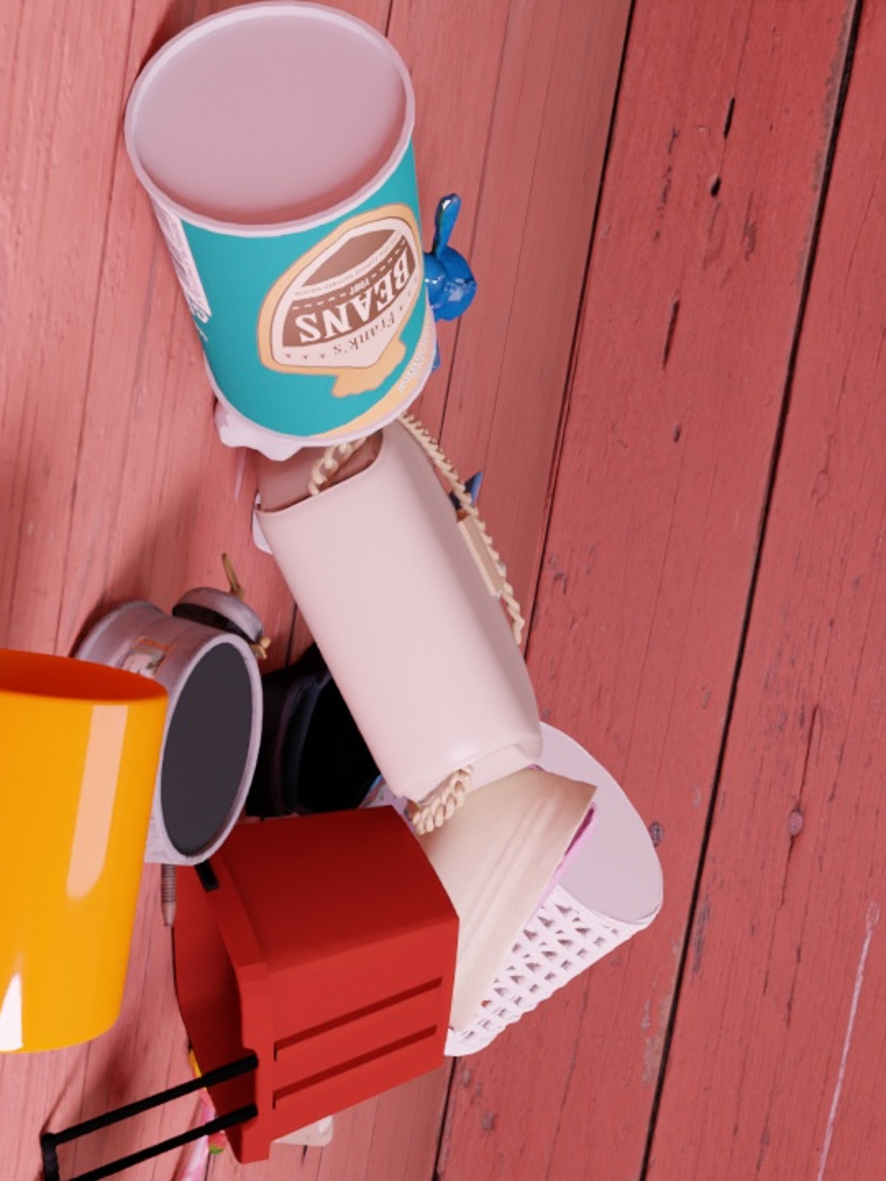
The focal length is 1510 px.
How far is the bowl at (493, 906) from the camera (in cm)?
81.9
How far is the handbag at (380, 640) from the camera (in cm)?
77.8
